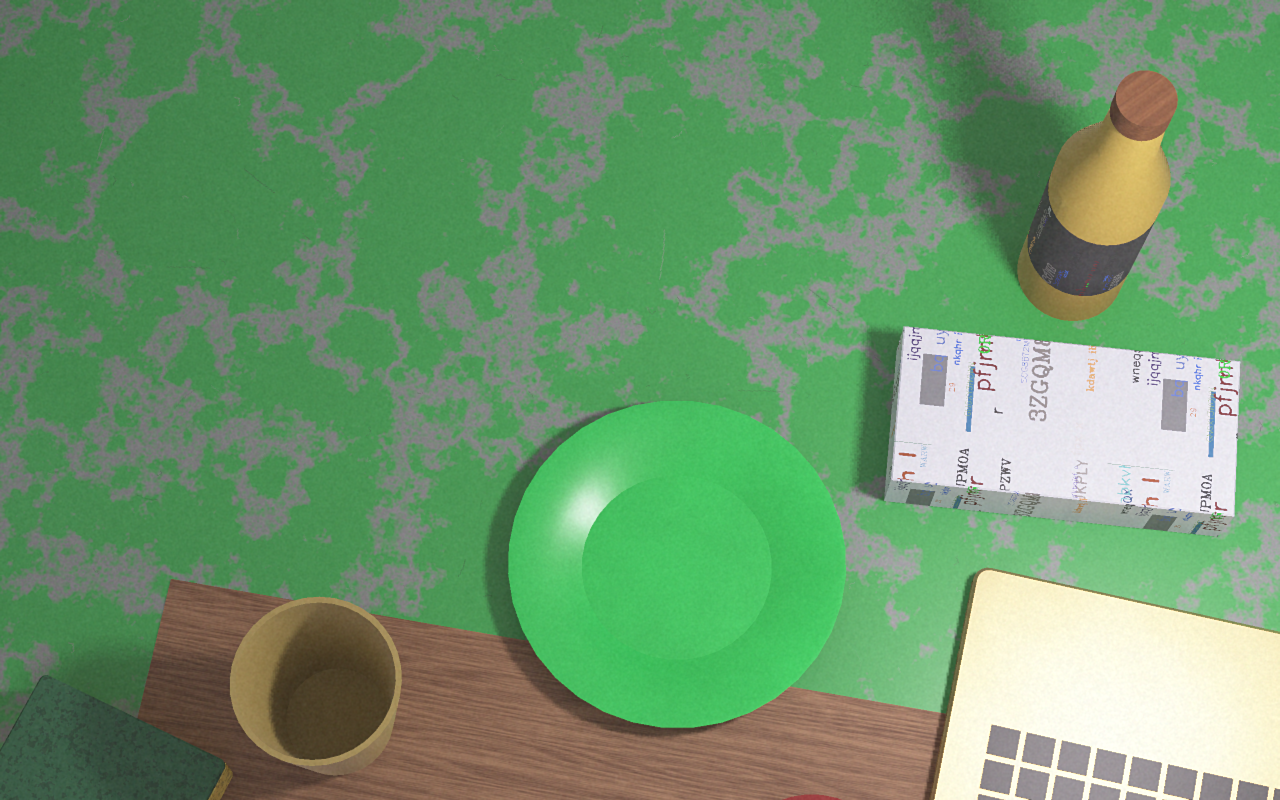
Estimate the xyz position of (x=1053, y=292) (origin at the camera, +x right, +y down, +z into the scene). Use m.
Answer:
(0.229, -0.060, 1.420)

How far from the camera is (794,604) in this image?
4.551 feet

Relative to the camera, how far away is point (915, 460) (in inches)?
54.34

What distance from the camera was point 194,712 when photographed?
1378 millimetres

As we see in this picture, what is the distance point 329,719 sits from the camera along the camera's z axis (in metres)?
1.373

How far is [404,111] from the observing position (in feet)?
4.891

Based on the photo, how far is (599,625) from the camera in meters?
1.389

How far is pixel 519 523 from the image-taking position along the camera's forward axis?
1.395 metres

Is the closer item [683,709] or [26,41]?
[683,709]

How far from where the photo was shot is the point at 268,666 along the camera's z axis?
132.8cm

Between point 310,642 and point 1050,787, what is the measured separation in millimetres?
397

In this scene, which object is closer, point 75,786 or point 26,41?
point 75,786

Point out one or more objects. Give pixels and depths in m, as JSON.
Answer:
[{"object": "box", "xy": [1063, 431], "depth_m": 1.386}, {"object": "cup", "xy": [317, 685], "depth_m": 1.379}]

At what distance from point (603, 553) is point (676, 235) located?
194mm

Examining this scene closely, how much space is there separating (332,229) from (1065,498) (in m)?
0.441

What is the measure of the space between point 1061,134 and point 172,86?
0.518m

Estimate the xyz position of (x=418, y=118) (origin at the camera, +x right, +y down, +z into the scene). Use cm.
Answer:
(-12.9, -16.4, 148.9)
